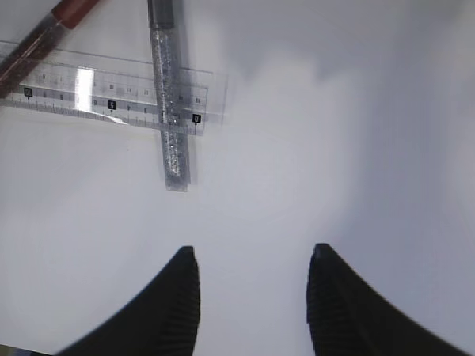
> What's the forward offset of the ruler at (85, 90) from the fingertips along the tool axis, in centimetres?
13
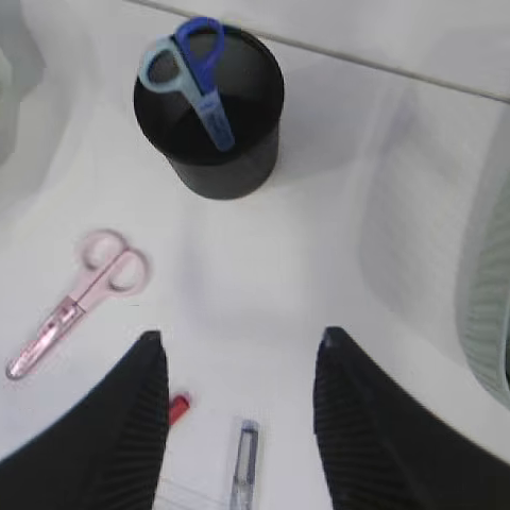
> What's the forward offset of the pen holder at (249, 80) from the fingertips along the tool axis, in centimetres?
24
